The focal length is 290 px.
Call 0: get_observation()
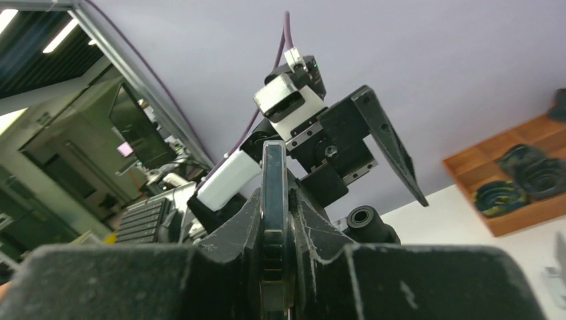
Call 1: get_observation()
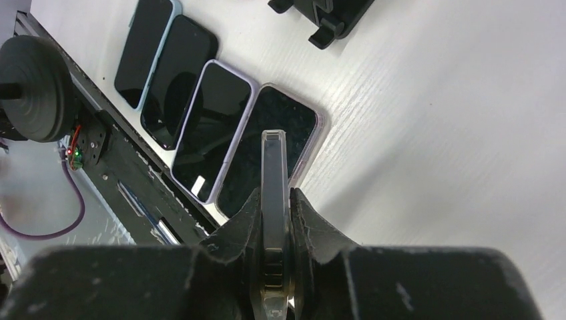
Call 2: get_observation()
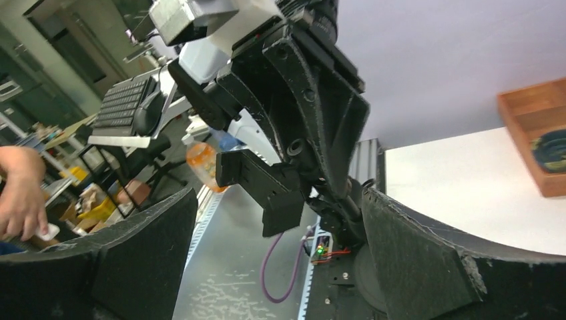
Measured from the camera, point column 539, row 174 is 18 inches away.
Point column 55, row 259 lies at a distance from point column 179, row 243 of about 3 inches.
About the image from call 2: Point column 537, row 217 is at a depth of 17 inches.
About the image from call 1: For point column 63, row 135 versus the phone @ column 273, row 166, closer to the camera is the phone @ column 273, row 166.
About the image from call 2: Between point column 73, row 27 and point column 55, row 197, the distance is 129 inches.
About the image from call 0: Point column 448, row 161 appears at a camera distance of 31 inches.
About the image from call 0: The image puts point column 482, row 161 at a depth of 28 inches.
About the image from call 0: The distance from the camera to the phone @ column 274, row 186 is 5 inches.
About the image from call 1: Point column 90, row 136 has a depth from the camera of 18 inches.
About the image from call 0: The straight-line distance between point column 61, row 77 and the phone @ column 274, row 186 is 214 inches.
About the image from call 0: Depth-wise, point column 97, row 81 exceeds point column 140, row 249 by 182 inches.
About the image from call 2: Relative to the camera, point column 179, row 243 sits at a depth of 5 inches.
